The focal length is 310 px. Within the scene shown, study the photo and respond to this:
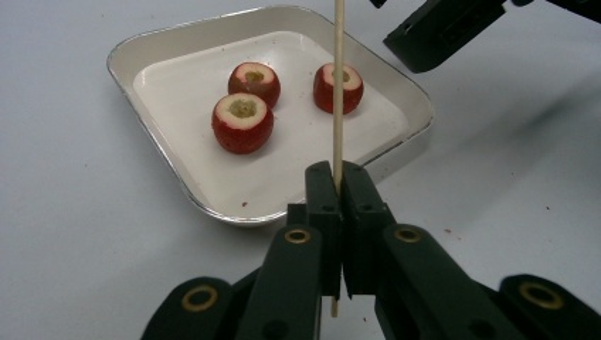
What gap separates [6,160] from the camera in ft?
0.470

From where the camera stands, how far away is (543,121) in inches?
8.63

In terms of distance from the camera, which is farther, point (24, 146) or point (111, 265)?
point (24, 146)

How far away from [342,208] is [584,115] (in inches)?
9.99

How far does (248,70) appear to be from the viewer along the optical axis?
176 millimetres

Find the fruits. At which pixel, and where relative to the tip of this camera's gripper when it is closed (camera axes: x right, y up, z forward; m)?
(243, 123), offset (-0.037, 0.030, 0.033)

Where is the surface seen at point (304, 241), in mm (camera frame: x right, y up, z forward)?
(1, -15, 67)

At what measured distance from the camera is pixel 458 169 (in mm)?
178

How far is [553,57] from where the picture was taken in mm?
282

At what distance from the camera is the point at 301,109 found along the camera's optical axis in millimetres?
188

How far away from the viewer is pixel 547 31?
31.6 centimetres

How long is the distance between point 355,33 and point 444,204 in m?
0.171

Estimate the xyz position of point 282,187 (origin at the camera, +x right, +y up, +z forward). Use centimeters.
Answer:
(-0.9, -0.9, 15.1)

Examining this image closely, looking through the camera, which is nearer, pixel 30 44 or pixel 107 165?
pixel 107 165

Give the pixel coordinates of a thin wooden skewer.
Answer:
(338, 85)

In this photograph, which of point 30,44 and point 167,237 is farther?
point 30,44

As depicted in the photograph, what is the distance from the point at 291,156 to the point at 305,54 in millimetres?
100

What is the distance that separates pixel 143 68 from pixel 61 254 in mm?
119

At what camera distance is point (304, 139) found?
0.567 ft
